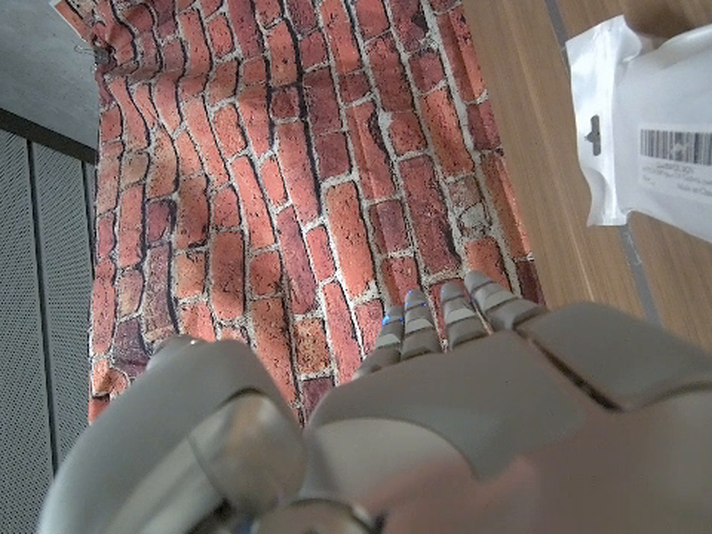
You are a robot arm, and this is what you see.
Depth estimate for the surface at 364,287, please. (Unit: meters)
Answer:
about 0.538 meters
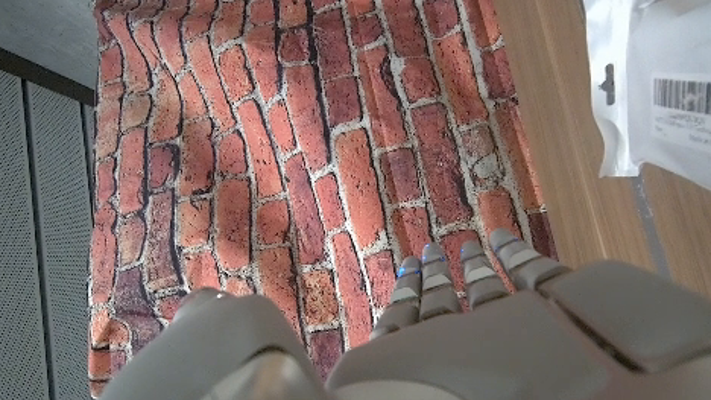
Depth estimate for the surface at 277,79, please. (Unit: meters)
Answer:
about 0.665 meters
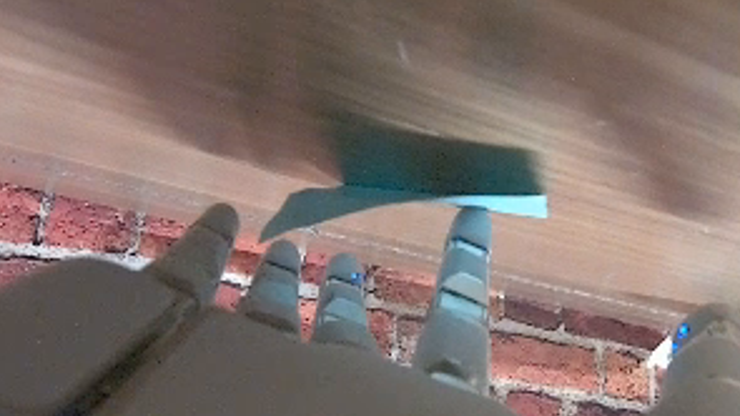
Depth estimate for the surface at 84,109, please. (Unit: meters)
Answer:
about 0.181 meters
